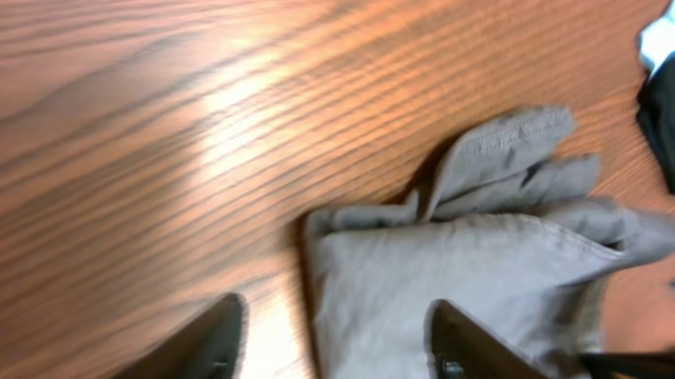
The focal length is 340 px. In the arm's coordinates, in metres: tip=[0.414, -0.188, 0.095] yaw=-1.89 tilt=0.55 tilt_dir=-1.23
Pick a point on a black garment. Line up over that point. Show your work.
Black garment: pixel (657, 93)
Going straight down, the gripper lands at: (252, 226)
Gap right in the picture ~ 0.396 m
Gap up in the picture ~ 0.101 m
Picture right, in the arm's axes = (cos(yaw), sin(yaw)) = (cos(-1.89), sin(-1.89)) = (-0.314, -0.949)
Picture up, in the arm's axes = (-sin(yaw), cos(yaw)) = (0.949, -0.314)
Move = gap right * picture right + gap up * picture up = 0.396 * (-0.314, -0.949) + 0.101 * (0.949, -0.314) = (-0.028, -0.408) m
Target = tip + move = (0.414, -0.188) + (-0.028, -0.408) = (0.386, -0.596) m
Distance to move = sqrt((-0.028)**2 + (-0.408)**2) = 0.409 m
Lined up already (within 0.02 m)? 0.409 >= 0.02, so no
